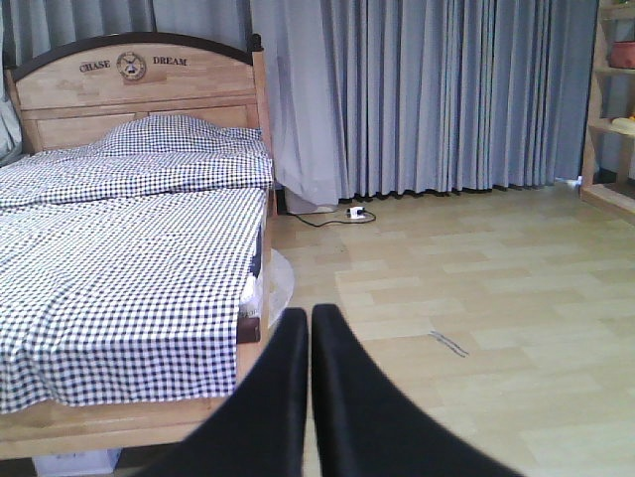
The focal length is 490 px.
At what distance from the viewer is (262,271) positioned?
53.88 inches

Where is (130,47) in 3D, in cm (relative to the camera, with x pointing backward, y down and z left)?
(-278.0, -95.4, 98.9)

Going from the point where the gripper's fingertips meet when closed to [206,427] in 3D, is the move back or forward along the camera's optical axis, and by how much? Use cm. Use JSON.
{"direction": "back", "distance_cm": 5.0}

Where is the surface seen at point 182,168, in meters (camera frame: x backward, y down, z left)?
(-2.111, -0.211, 0.535)

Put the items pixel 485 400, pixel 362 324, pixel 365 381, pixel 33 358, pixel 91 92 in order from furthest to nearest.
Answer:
pixel 91 92, pixel 362 324, pixel 485 400, pixel 33 358, pixel 365 381

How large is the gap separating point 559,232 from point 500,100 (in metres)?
1.007

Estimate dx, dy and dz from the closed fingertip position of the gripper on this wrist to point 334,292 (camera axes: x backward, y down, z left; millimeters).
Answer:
(-2053, 300, -122)

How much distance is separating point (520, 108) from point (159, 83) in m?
2.273

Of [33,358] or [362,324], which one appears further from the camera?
[362,324]

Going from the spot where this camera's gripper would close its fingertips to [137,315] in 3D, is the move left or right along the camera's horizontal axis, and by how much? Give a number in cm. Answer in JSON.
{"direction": "left", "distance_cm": 38.6}

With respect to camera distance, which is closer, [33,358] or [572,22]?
[33,358]

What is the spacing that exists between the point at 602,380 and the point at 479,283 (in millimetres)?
694

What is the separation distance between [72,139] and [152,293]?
6.853 ft

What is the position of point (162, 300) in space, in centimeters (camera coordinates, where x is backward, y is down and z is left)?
(-116.4, 19.5, 34.1)

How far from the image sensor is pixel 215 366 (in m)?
1.103

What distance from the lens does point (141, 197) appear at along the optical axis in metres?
2.022

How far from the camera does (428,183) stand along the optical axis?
339.7 centimetres

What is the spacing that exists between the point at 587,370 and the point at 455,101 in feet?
6.673

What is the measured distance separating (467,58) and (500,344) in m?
2.031

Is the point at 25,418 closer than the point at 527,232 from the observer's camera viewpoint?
Yes

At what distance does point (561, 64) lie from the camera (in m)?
3.163

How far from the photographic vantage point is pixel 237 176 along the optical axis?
2088mm

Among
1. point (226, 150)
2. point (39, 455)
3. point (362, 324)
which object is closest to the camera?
point (39, 455)

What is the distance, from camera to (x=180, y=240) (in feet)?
4.997

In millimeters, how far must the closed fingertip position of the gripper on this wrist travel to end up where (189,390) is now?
1093

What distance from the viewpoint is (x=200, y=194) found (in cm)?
200.6

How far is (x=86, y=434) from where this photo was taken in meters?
1.167
